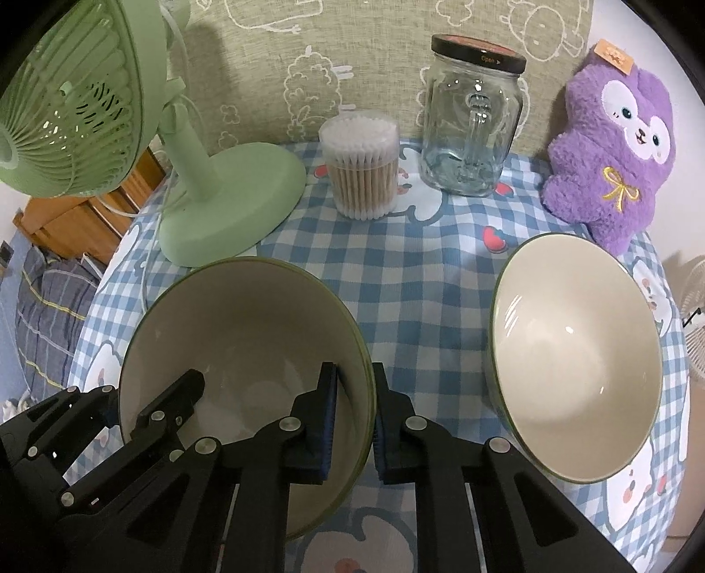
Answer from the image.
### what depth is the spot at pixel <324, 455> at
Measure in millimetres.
~69 millimetres

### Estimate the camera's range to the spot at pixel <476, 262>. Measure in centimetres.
~18.5 centimetres

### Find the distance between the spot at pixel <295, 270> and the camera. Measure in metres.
~0.113 metres

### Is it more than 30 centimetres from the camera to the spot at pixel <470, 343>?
Nope

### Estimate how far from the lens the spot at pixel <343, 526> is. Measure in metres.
~0.118 metres

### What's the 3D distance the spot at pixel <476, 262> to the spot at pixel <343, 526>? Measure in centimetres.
~19.9 centimetres

